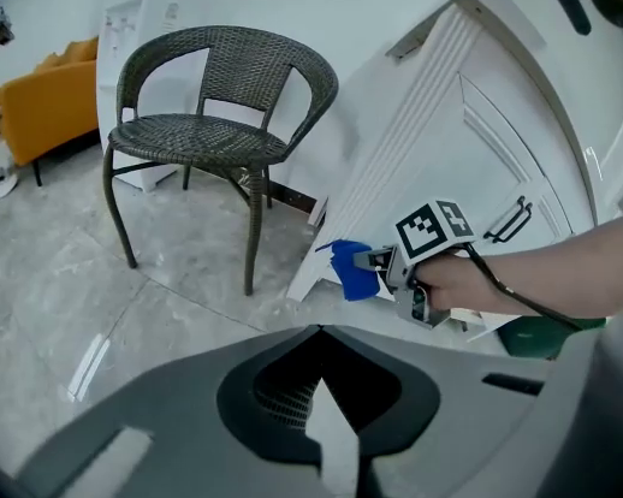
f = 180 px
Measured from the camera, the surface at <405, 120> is 20.5 cm away.
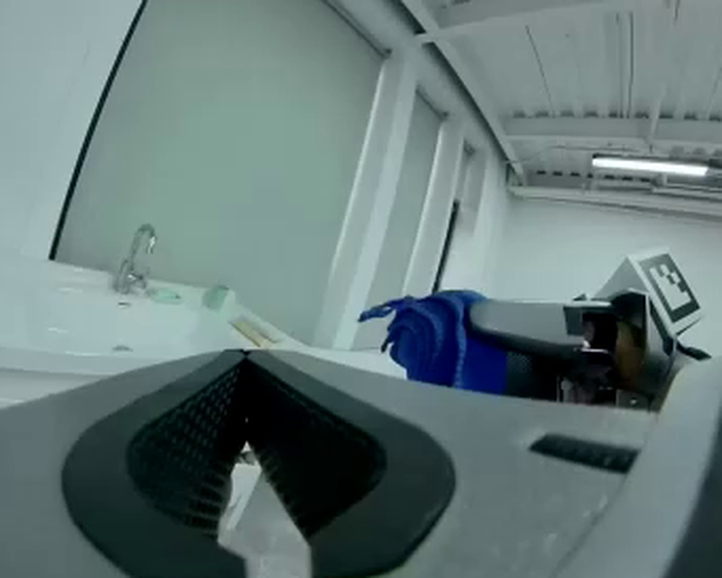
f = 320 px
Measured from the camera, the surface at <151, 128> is 94.5 cm away.
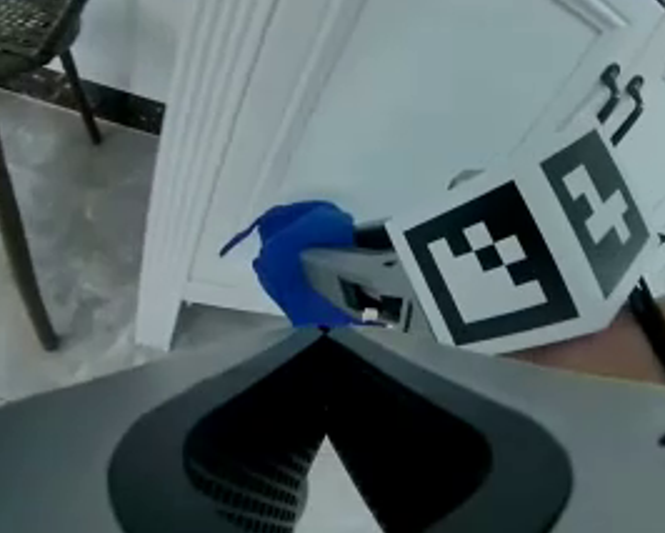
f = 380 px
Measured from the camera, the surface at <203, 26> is 19.4 cm away.
